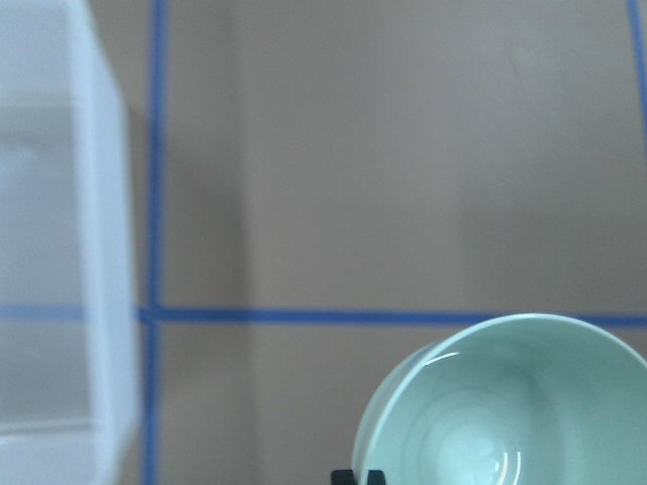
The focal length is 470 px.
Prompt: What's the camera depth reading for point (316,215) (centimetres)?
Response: 33.0

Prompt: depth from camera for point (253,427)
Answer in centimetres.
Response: 30.3

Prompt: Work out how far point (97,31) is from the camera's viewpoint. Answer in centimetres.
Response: 31.8

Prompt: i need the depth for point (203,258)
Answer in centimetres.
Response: 31.2

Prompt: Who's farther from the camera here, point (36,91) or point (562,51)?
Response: point (562,51)

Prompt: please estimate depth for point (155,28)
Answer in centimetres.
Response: 32.6

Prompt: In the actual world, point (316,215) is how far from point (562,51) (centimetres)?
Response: 24.9

